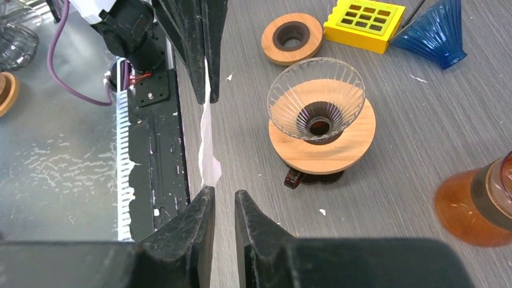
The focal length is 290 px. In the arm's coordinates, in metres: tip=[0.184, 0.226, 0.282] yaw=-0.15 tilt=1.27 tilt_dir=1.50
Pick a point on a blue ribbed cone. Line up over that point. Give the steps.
Blue ribbed cone: at (429, 37)
Where the gripper would land: (276, 245)
Error right in the picture ≈ 0.226 m
Error up in the picture ≈ 0.251 m
Picture right, in the arm's axes = (cos(yaw), sin(yaw)) = (cos(-0.15), sin(-0.15)) = (0.989, -0.149)
Picture up, in the arm's axes = (-sin(yaw), cos(yaw)) = (0.149, 0.989)
Move = error right * picture right + error up * picture up = 0.226 * (0.989, -0.149) + 0.251 * (0.149, 0.989) = (0.261, 0.215) m
Target = tip + move = (0.184, 0.226) + (0.261, 0.215) = (0.445, 0.441) m
Distance to move = sqrt(0.261^2 + 0.215^2) = 0.338 m
Lined up already (within 0.02 m)? 0.338 >= 0.02, so no
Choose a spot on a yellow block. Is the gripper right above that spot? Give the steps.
Yellow block: at (361, 25)
Where the gripper would land: (276, 245)
Error right in the picture ≈ 0.158 m
Error up in the picture ≈ 0.315 m
Picture right, in the arm's axes = (cos(yaw), sin(yaw)) = (cos(-0.15), sin(-0.15)) = (0.989, -0.149)
Picture up, in the arm's axes = (-sin(yaw), cos(yaw)) = (0.149, 0.989)
Move = error right * picture right + error up * picture up = 0.158 * (0.989, -0.149) + 0.315 * (0.149, 0.989) = (0.203, 0.288) m
Target = tip + move = (0.184, 0.226) + (0.203, 0.288) = (0.387, 0.514) m
Distance to move = sqrt(0.203^2 + 0.288^2) = 0.352 m
Lined up (within 0.02 m)? 0.352 >= 0.02, so no
